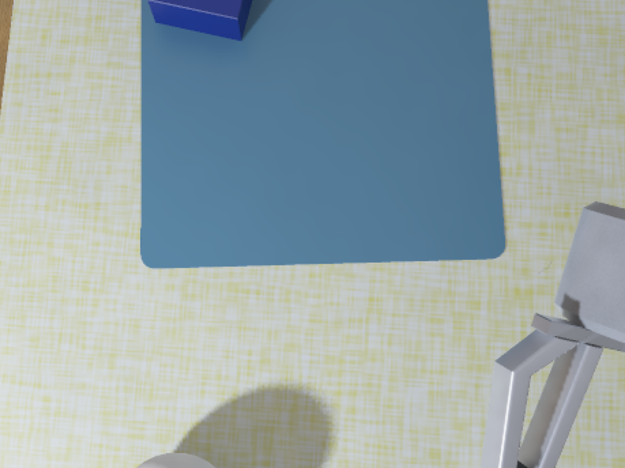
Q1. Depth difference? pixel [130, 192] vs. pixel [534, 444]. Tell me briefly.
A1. It's 224 millimeters farther away.

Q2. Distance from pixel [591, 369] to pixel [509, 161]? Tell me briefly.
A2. Roughly 256 millimeters.

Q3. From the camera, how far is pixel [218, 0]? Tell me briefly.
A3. Somewhere near 649 millimeters.

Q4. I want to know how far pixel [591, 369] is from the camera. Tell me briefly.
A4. That's 430 millimeters.

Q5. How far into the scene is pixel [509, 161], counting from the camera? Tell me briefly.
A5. About 667 millimeters from the camera.

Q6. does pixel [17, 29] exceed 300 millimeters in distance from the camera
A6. yes

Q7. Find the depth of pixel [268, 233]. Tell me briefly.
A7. Roughly 656 millimeters from the viewpoint.

